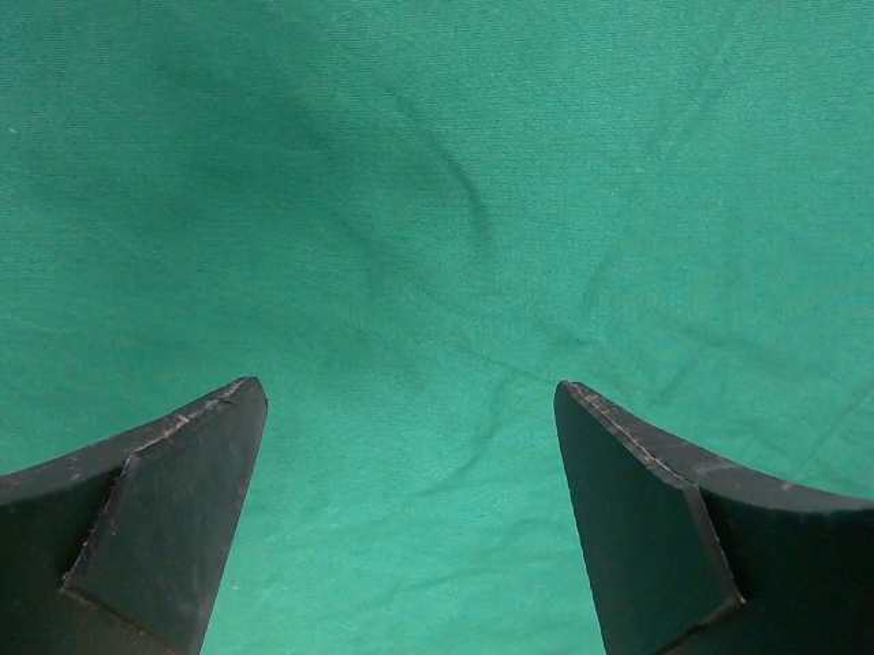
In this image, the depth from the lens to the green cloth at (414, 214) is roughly 20.9 centimetres.
